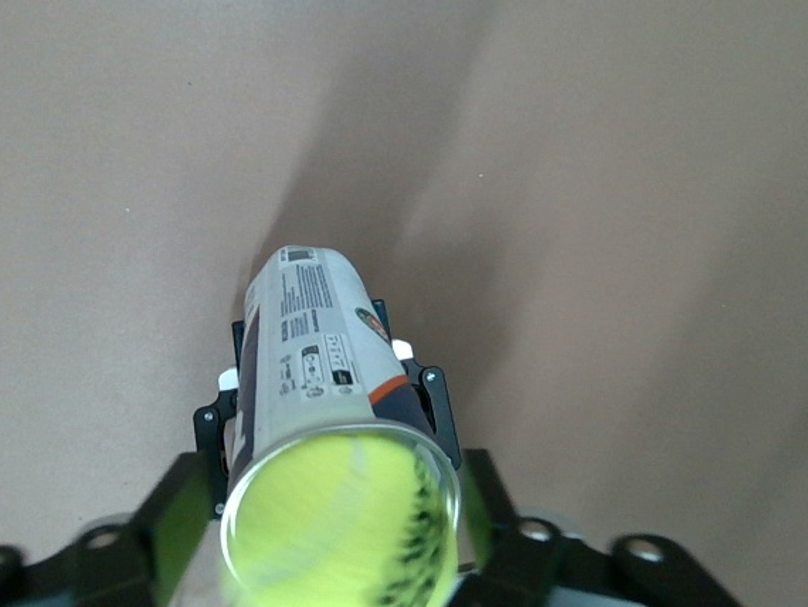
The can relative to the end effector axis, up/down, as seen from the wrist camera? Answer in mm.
25 millimetres up
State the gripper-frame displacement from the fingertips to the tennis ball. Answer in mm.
3 millimetres to the right, 7 millimetres down, 17 millimetres back
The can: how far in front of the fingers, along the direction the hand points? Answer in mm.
16 millimetres
